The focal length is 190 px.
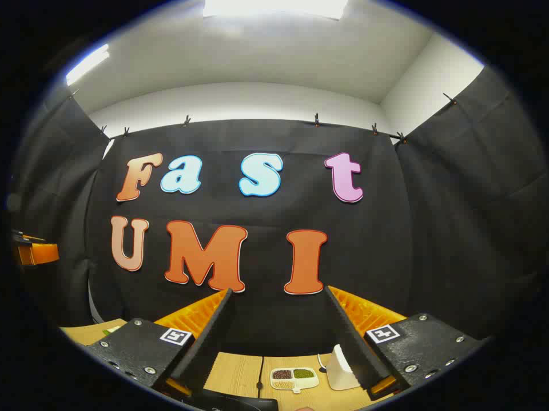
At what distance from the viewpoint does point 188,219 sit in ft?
2.141

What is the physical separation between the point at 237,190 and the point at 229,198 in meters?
0.048

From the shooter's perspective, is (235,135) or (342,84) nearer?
(235,135)

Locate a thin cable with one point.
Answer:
[259,383]

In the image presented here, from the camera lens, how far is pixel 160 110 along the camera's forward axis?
1.304 meters

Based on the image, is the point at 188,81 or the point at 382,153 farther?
the point at 188,81

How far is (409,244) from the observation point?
61.2cm

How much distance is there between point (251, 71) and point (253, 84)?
0.584 feet

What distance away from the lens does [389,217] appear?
653mm

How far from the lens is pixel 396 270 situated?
0.586 m

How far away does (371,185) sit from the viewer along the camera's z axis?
70.0 centimetres

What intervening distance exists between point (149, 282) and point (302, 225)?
69.1 cm

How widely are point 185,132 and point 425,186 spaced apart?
120.8cm

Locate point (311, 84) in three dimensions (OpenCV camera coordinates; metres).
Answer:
(0.369, -1.415, 1.466)

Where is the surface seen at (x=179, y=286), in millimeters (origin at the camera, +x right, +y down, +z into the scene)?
(-372, 356, 579)

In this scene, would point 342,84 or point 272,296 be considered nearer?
point 272,296

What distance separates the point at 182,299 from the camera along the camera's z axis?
56.8 cm

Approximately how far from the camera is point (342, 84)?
1.381 metres
